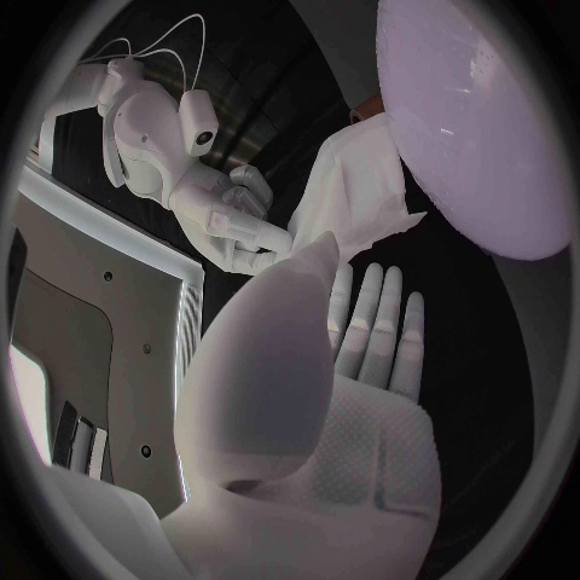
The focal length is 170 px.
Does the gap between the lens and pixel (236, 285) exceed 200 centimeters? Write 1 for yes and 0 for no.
0

